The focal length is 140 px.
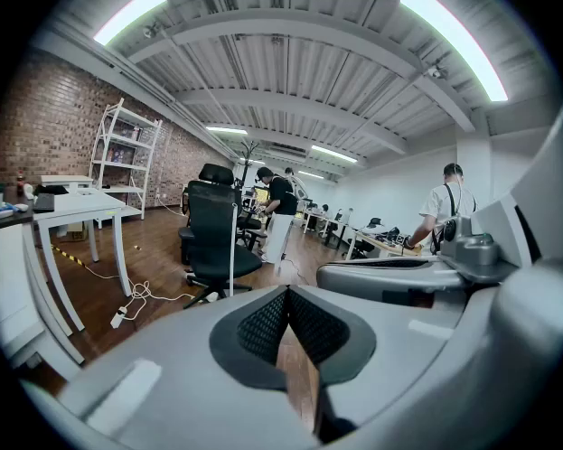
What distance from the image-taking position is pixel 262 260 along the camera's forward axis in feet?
6.72

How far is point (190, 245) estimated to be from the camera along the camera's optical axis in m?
1.01

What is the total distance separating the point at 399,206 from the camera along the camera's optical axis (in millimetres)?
2444

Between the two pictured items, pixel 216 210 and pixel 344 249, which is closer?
pixel 216 210

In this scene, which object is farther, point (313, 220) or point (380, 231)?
point (313, 220)

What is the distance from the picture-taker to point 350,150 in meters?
3.70

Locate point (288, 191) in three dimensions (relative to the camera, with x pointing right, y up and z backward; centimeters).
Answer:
(9.9, 47.1, -184.7)

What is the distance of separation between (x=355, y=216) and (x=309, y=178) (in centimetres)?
245.5

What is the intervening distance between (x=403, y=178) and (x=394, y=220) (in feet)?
3.26

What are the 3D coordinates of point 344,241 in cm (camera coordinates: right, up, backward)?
(222.7, -59.9, -451.8)

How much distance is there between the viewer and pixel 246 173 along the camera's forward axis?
1.95 metres

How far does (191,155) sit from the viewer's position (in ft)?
11.87

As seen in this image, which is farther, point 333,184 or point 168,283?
point 333,184

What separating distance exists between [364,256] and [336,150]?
10.724 ft

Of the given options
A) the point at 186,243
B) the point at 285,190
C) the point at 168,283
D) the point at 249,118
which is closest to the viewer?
the point at 186,243

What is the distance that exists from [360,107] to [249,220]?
2.94 metres

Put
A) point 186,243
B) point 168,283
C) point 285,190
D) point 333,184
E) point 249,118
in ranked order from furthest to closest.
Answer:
point 333,184 > point 249,118 > point 285,190 > point 168,283 > point 186,243

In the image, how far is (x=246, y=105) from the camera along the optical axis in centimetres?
214.4

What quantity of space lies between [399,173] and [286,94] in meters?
3.06

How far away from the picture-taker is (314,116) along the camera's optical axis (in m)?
2.12

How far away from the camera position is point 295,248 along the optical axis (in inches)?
118.83

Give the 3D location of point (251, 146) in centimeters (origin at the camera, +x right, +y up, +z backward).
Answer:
(-46.7, 121.0, -190.8)

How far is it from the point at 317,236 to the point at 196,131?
533.4 centimetres
